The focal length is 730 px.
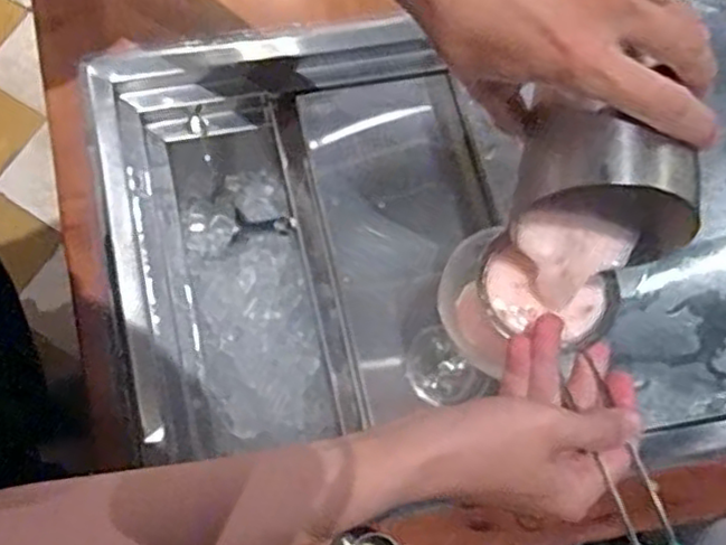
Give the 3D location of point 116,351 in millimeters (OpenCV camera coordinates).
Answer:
(-202, 64, 567)

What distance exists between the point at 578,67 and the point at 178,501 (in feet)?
0.91

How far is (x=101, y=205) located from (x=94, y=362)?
0.14 metres

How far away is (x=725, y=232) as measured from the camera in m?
0.69

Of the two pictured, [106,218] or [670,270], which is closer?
[106,218]

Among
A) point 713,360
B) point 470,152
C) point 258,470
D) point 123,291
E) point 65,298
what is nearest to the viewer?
point 258,470

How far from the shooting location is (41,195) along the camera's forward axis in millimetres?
1406

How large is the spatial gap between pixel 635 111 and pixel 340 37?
0.38 meters

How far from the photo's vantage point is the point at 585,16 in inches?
14.47

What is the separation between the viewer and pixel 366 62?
0.71 m

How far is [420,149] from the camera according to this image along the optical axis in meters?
0.71

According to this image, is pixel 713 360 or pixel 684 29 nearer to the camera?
pixel 684 29

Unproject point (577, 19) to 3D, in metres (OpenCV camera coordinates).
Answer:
(0.091, -0.110, 0.368)

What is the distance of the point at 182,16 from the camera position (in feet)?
2.24

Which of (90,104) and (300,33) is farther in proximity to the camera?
(300,33)

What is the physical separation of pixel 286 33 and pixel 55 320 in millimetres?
870

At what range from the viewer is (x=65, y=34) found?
0.65 m

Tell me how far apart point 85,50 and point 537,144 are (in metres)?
0.42

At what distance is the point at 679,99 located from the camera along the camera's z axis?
0.38 metres

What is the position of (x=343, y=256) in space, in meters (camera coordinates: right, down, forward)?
(-0.021, -0.012, 0.657)

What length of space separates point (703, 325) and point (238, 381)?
419mm

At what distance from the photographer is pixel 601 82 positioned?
0.37m

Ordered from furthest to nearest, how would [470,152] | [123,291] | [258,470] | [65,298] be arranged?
1. [65,298]
2. [470,152]
3. [123,291]
4. [258,470]
